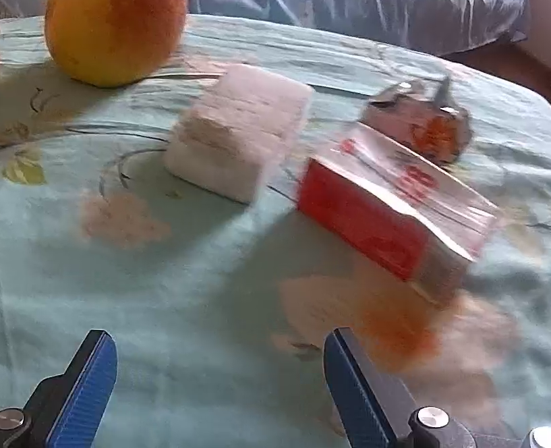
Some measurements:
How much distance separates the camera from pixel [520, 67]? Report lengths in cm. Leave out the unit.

193.9

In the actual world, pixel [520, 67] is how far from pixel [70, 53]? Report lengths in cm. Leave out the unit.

244.0

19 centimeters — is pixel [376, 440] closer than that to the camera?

Yes

